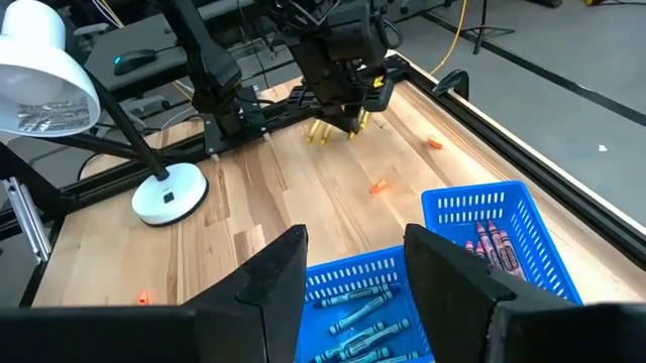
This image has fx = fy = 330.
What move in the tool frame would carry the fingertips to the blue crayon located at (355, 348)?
1.6cm to the right, then 22.3cm down, then 15.6cm forward

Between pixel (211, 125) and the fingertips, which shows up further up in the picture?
Pixel (211, 125)

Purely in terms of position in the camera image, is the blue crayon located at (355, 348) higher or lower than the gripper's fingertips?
Lower

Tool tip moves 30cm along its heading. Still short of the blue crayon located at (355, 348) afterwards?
No

